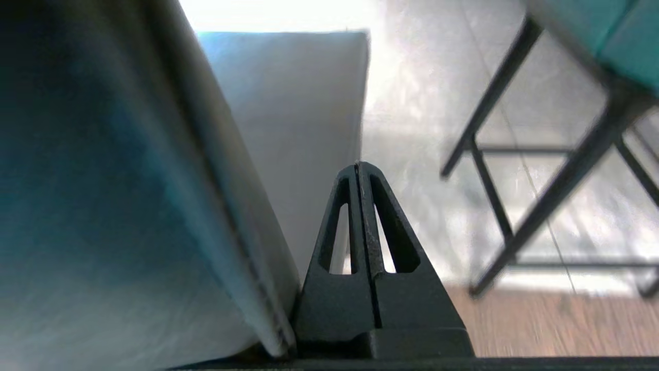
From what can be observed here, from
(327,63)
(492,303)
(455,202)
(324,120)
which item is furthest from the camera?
(455,202)

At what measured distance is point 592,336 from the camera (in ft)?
2.416

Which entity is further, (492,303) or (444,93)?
(444,93)

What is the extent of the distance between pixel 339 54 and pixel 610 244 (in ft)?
3.088

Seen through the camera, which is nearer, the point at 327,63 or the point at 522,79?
the point at 327,63

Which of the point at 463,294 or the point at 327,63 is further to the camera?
the point at 463,294

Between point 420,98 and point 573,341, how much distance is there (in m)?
0.917

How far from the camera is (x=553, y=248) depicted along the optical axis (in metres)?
0.879

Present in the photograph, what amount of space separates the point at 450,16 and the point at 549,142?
96.9 centimetres

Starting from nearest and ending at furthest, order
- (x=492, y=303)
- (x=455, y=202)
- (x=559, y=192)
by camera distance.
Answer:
1. (x=559, y=192)
2. (x=492, y=303)
3. (x=455, y=202)

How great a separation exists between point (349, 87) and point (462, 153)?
68.5 centimetres

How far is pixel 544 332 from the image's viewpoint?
29.27 inches

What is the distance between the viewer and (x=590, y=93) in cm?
130.8

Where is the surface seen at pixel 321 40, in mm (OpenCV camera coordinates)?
(-12, -185, 424)

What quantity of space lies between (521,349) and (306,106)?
739 millimetres

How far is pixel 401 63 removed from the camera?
146.9 centimetres

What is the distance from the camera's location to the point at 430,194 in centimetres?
99.8

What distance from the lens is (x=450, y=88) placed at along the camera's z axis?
1.343 metres

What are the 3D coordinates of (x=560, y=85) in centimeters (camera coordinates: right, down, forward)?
(93.8, -41.0, 134.9)

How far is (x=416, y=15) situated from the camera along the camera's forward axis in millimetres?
1763

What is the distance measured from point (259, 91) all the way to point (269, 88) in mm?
10

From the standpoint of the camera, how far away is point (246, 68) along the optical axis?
0.372m

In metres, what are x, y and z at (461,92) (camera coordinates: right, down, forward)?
(0.521, -0.371, 1.322)
